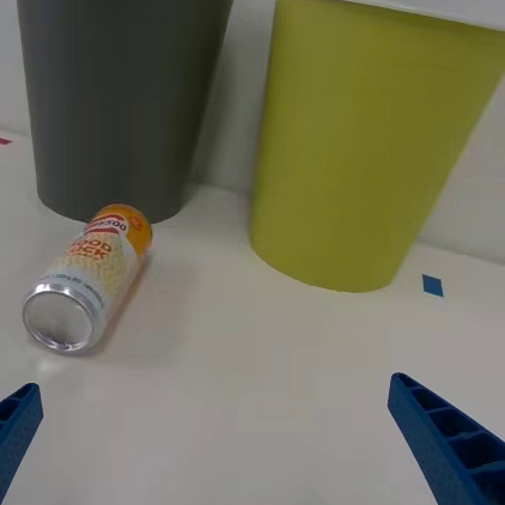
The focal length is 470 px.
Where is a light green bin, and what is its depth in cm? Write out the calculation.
Pixel: (370, 138)
Endpoints: (346, 291), (394, 9)
Size in pixels = √((394 - 346)² + (291 - 9)²) = 286 px
Actual size ≈ 23.0 cm
Depth = focal length · actual size / size in pixels = 470 · 23.0 / 286 = 37.8 cm
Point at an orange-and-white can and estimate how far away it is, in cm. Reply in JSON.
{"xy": [87, 277], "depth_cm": 29.4}
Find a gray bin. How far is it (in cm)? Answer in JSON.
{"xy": [119, 77], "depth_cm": 38.2}
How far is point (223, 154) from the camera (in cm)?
57.8
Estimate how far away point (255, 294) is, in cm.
40.0
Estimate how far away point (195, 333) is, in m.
0.344
